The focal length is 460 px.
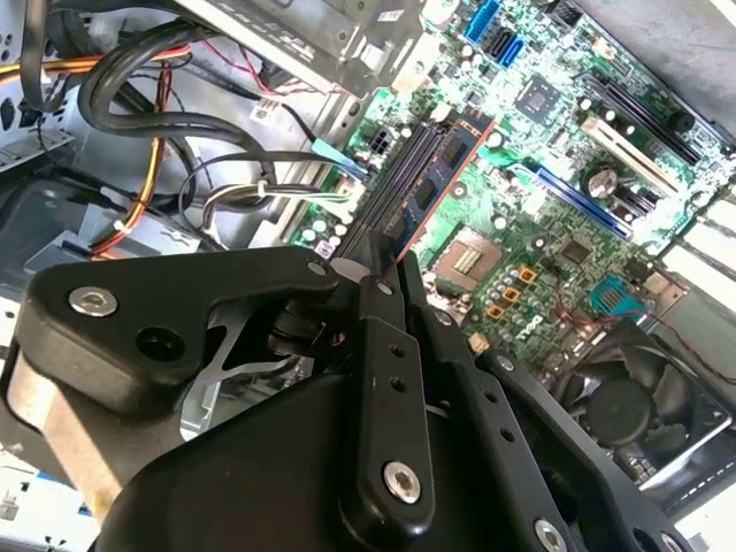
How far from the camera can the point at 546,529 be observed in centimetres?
6.4

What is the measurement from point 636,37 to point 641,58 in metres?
0.026

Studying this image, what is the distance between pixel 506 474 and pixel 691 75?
0.281 metres

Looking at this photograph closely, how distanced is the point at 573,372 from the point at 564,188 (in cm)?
13.1

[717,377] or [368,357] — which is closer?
[368,357]

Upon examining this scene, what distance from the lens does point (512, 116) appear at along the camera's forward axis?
0.932 feet

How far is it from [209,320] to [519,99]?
0.260 meters

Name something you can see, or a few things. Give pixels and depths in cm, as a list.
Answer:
- ram [434,173]: 15.8 cm

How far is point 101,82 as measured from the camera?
163mm

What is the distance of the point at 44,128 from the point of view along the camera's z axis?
25.3cm

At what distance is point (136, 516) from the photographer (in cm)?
4.9

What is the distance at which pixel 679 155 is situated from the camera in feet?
0.969

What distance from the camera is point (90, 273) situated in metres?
0.073

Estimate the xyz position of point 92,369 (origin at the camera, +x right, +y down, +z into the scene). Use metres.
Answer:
(-0.038, 0.013, 0.062)

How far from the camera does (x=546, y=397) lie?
108mm

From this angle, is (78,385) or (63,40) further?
(63,40)

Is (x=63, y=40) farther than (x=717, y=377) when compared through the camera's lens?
No

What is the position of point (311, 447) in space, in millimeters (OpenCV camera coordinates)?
(-8, 26, 69)
